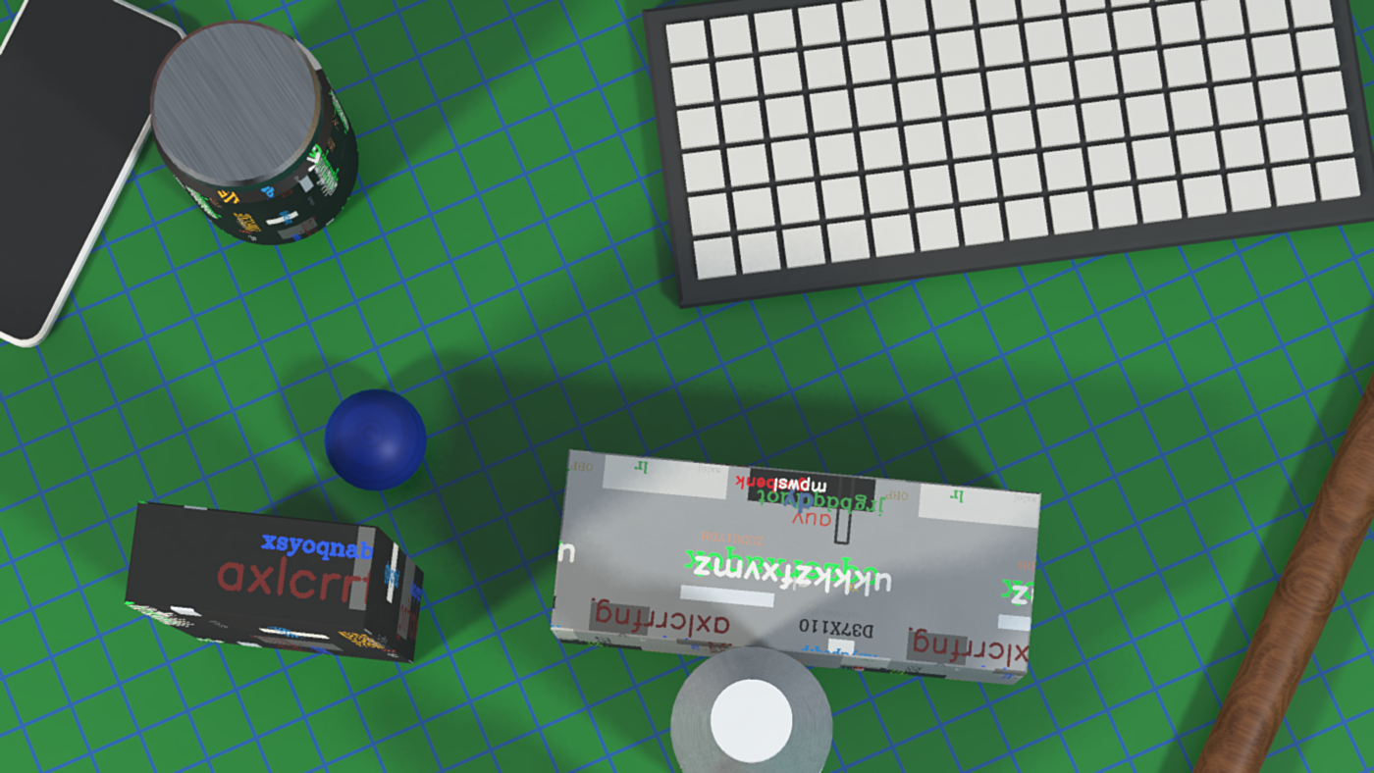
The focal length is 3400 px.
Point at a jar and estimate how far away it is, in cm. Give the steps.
Pixel: (253, 131)
Opposite edges: (174, 175), (333, 89)
Span in pixels = √((333 − 174)² + (175 − 89)²) = 181 px
True span ≈ 7.2 cm
Distance from the camera = focal length × true span / span in pixels = 3400 × 7.2 / 181 = 135.2 cm
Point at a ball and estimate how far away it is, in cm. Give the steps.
Pixel: (375, 439)
Opposite edges: (339, 404), (411, 475)
Span in pixels = √((411 − 339)² + (475 − 404)²) = 101 px
True span ≈ 4.2 cm
Distance from the camera = focal length × true span / span in pixels = 3400 × 4.2 / 101 = 141.4 cm
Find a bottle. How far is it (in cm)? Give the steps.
Pixel: (751, 715)
Opposite edges: (672, 709), (829, 709)
Span in pixels = 829 − 672 = 157 px
True span ≈ 6.0 cm
Distance from the camera = focal length × true span / span in pixels = 3400 × 6.0 / 157 = 129.9 cm
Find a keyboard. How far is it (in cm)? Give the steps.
Pixel: (993, 133)
Opposite edges: (660, 159), (1359, 71)
Span in pixels = √((1359 − 660)² + (159 − 71)²) = 705 px
True span ≈ 30.0 cm
Distance from the camera = focal length × true span / span in pixels = 3400 × 30.0 / 705 = 144.7 cm
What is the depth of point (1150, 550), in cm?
143.5
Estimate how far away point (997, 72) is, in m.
1.450
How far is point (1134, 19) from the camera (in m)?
1.452
